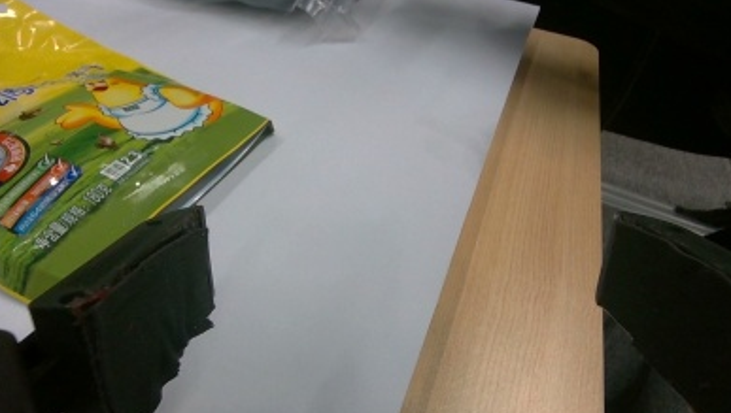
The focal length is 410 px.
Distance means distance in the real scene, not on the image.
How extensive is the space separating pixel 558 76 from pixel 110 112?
1.164 feet

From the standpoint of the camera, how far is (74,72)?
0.233 m

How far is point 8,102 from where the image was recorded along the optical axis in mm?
196

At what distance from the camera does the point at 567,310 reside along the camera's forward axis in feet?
0.630

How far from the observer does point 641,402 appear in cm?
17.1

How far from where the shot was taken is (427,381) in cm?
16.0

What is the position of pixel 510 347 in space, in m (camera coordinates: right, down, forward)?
(0.062, 0.061, 0.174)

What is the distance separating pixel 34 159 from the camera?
0.559 ft

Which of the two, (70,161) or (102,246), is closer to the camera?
(102,246)

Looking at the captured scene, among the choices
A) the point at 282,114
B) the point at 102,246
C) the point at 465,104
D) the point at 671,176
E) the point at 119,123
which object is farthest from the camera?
the point at 671,176

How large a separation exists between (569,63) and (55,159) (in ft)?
1.369

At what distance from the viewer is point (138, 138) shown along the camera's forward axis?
0.186 m

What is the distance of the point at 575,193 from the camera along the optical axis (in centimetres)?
25.6

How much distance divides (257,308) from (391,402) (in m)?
0.060

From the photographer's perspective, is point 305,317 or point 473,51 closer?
point 305,317

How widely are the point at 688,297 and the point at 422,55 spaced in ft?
0.976

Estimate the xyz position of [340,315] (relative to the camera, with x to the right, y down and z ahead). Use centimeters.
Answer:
(-0.9, 4.2, 15.7)

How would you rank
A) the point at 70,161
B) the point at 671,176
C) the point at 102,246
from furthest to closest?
the point at 671,176 → the point at 70,161 → the point at 102,246

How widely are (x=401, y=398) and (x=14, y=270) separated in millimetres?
143

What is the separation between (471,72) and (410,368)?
24.7 centimetres

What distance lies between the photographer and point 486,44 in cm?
36.2

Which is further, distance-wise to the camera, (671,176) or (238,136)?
(671,176)

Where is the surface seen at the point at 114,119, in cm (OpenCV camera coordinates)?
(-11.9, -4.1, 19.3)
